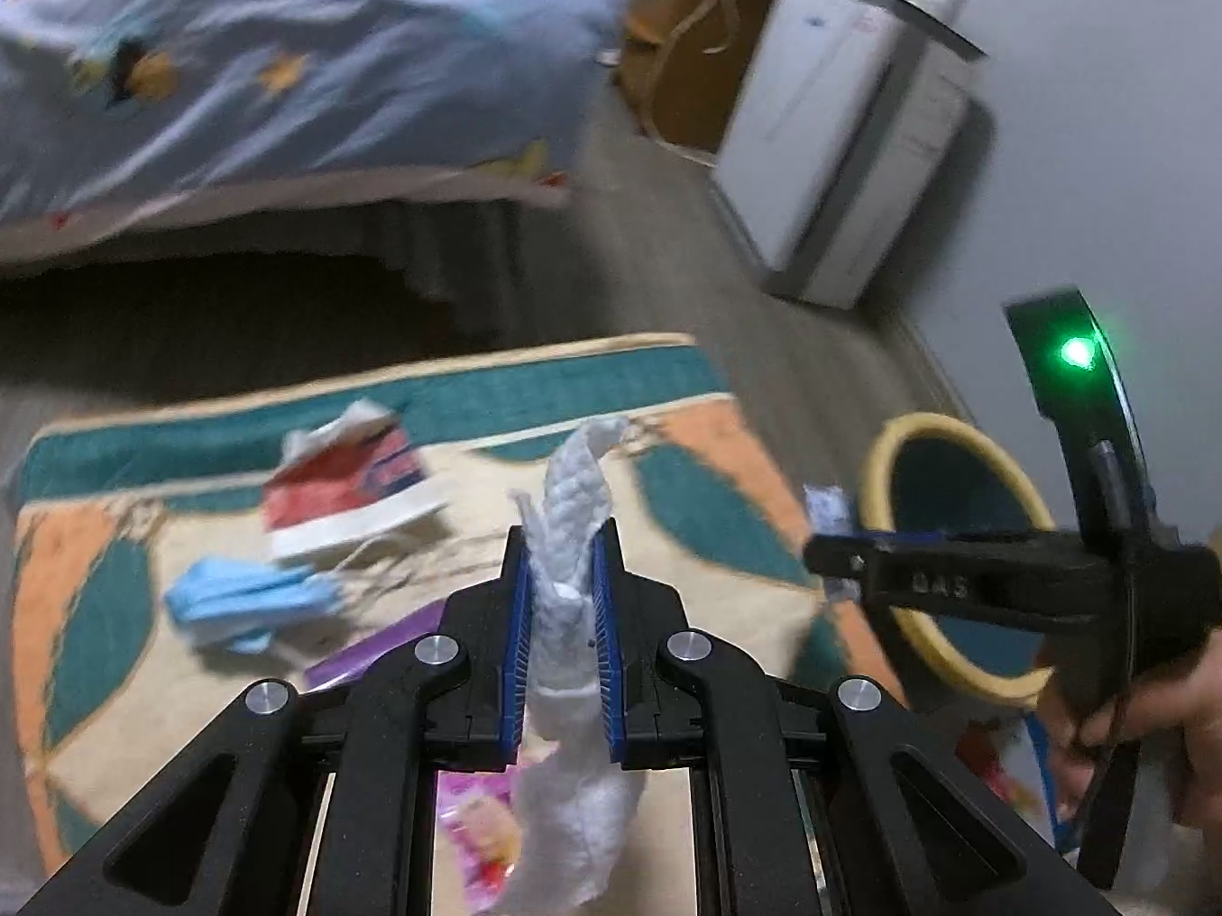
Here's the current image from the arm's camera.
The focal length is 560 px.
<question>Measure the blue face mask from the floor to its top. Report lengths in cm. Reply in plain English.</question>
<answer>Its top is 3 centimeters up.</answer>
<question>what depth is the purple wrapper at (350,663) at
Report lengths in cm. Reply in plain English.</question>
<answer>21 centimeters from the camera.</answer>
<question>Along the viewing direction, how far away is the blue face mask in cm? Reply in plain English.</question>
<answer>The depth is 21 centimeters.</answer>
